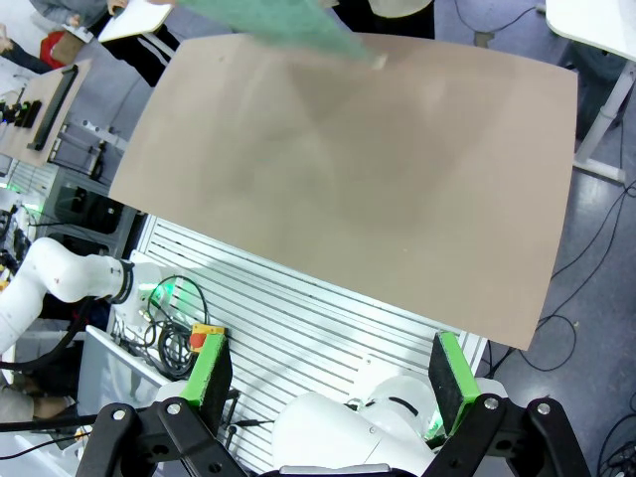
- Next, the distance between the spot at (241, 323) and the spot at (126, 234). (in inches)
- Close to 63.2 inches.
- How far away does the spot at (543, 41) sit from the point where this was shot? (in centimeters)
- I'd estimate 147.0 centimeters.
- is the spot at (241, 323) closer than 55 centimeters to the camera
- nope
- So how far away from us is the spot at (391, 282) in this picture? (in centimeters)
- Estimated at 64.9 centimeters.
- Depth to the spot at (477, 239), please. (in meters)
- 0.608 meters from the camera.
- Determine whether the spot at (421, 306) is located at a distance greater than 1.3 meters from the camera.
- nope
